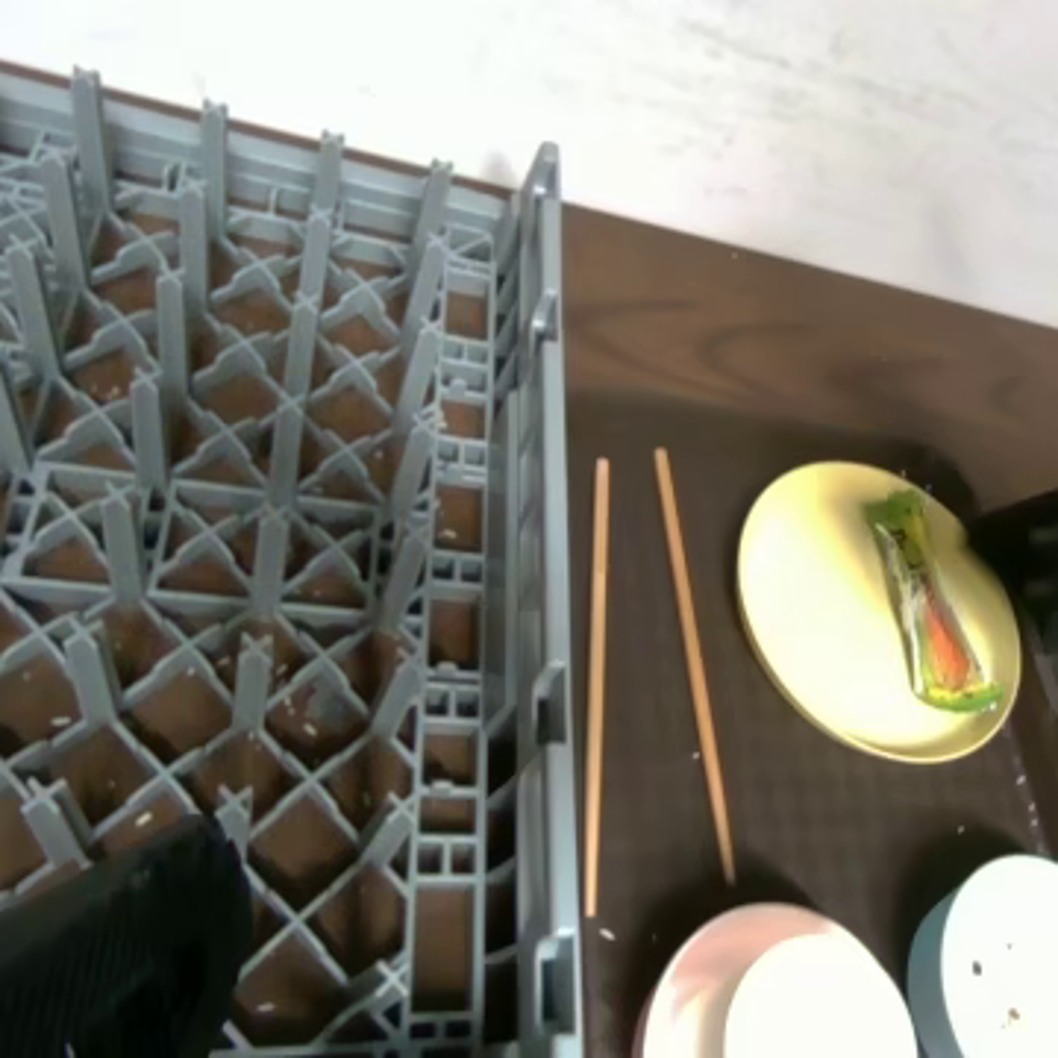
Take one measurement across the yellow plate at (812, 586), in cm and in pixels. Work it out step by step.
Actual size ~ 18.5 cm
Edge pixels: (785, 474), (964, 754)
Size in pixels = sqrt((964 - 785)**2 + (754 - 474)**2) = 332 px
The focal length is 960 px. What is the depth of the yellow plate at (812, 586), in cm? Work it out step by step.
Depth = focal length * actual size / size in pixels = 960 * 18.5 / 332 = 53.5 cm
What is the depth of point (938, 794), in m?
0.513
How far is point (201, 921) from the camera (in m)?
0.088
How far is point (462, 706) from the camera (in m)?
0.433
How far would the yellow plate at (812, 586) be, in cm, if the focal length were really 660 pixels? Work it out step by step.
Depth = focal length * actual size / size in pixels = 660 * 18.5 / 332 = 36.8 cm
